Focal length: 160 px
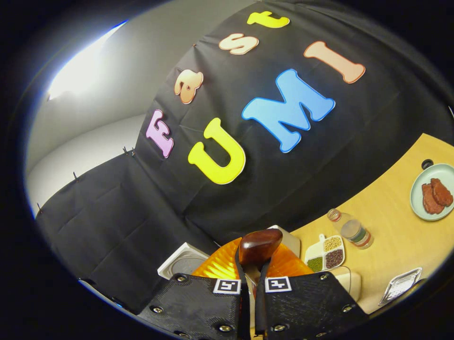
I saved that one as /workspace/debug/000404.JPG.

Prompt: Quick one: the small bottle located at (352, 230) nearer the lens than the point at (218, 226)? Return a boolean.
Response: True

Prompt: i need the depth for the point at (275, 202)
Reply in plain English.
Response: 77.5 centimeters.

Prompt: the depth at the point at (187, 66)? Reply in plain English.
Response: About 77.5 centimeters.

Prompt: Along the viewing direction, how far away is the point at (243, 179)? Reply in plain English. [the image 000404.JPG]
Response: Somewhere near 81.8 centimeters.

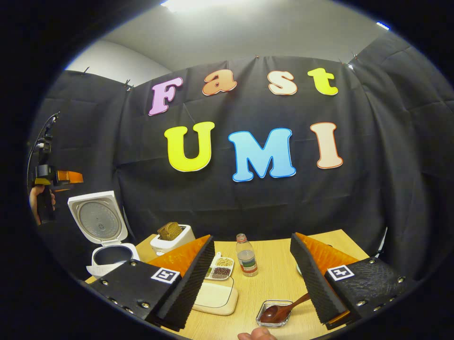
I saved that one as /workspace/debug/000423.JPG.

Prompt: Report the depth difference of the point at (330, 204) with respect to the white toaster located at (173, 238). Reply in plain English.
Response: Roughly 17.1 centimeters farther from the camera.

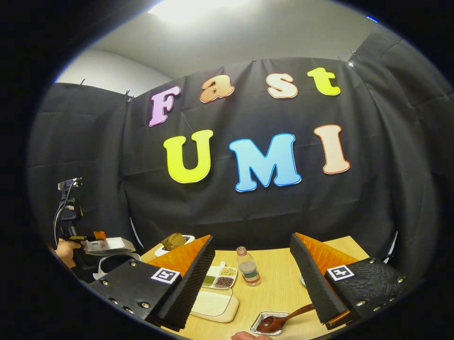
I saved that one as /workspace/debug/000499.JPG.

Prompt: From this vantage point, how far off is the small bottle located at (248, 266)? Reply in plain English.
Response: That's 39.7 centimeters.

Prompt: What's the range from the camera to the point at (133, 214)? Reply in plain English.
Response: That's 97.2 centimeters.

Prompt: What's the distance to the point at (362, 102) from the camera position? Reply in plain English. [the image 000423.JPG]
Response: The camera is 65.0 centimeters from the point at (362, 102).

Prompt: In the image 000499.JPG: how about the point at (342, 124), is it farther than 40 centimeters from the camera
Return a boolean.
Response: True

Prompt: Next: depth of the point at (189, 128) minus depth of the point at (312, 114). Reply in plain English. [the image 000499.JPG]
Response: Approximately 20.0 centimeters.

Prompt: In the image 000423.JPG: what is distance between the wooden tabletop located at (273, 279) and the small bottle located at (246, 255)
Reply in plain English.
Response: The distance is about 16.3 centimeters.

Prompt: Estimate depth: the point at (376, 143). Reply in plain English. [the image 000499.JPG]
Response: It's about 57.8 centimeters away.

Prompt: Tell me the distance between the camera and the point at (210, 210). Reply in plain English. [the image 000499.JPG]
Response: Close to 87.6 centimeters.

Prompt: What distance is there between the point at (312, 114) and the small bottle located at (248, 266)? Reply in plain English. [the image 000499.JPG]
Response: About 92.1 centimeters apart.

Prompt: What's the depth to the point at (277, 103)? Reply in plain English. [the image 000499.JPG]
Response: The camera is 81.0 centimeters from the point at (277, 103).

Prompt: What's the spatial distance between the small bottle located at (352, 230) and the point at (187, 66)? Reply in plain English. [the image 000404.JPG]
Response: approx 123.7 centimeters

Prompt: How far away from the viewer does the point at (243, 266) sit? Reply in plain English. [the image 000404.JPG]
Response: It's about 8.8 centimeters away.

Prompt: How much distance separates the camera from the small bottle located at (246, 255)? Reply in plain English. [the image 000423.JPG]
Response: I'd say 42.1 centimeters.

